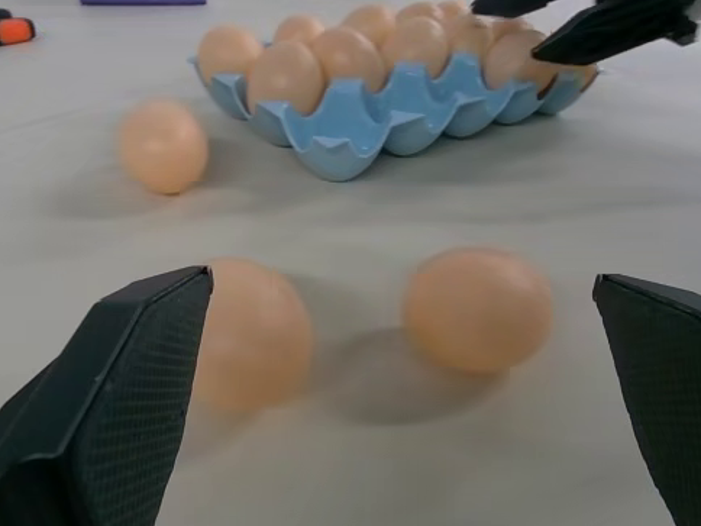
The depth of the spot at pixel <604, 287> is 10.1cm.
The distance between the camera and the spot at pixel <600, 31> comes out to 30.2cm.
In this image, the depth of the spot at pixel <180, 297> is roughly 8.8cm.
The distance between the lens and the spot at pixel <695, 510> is 7.2cm.
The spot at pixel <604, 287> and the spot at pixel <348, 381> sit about 9.1cm from each other.
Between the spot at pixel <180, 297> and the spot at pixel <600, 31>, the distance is 29.8cm.
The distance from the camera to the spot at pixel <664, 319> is 8.1cm.
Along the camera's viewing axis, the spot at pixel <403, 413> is 16.6cm out.
